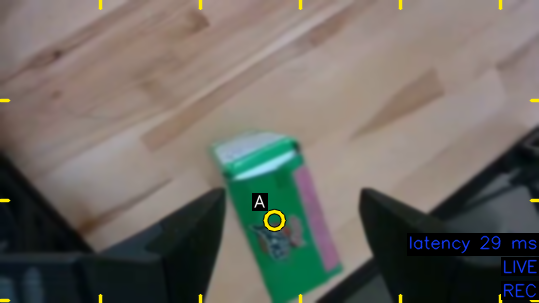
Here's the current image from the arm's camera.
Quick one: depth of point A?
Maybe 5.1 inches.
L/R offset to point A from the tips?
Should be 0.3 inches to the left.
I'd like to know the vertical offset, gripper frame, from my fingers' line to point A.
About 0.7 inches down.
